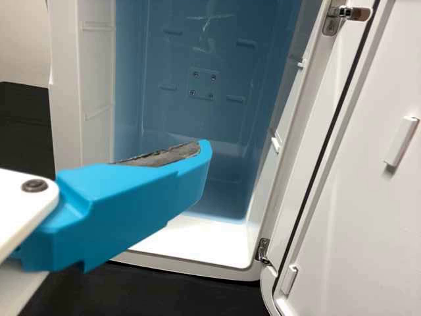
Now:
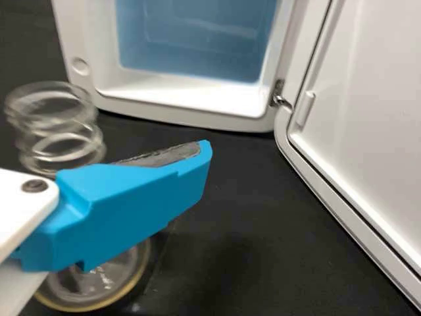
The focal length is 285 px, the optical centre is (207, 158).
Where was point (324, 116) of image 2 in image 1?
[307, 294]
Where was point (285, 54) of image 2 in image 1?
[268, 219]
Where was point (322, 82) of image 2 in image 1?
[303, 260]
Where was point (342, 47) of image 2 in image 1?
[318, 239]
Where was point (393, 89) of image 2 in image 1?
[367, 301]
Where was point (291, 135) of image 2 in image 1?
[277, 300]
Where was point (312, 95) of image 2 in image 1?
[295, 270]
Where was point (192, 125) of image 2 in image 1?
[180, 272]
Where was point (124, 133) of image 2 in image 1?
[111, 286]
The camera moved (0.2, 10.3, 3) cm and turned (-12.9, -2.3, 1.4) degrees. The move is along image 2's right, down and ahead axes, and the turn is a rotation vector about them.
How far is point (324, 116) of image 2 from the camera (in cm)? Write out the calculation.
In image 1: (307, 294)
Lens distortion: small
Without the rotation = (307, 294) rotated by (12.9, 2.3, -1.4) degrees = (314, 221)
Parallax in y = 221 - 116 = 105 px
Pixels from centre = 221 - 158 = 63 px
Depth = (focal length * move down - pixels from centre * move ahead) / parallax = (285 * 10.3 - 63 * 3) / 105 = (2935.5 - 189) / 105 = 2746.5 / 105 = 26.2 cm
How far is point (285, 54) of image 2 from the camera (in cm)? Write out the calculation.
In image 1: (268, 219)
Lens distortion: small
Without the rotation = (268, 219) rotated by (12.9, 2.3, -1.4) degrees = (279, 153)
Parallax in y = 153 - 54 = 99 px
Pixels from centre = 153 - 158 = -5 px
Depth = (focal length * move down - pixels from centre * move ahead) / parallax = (285 * 10.3 - (-5) * 3) / 99 = (2935.5 - (-15)) / 99 = 2950.5 / 99 = 29.8 cm
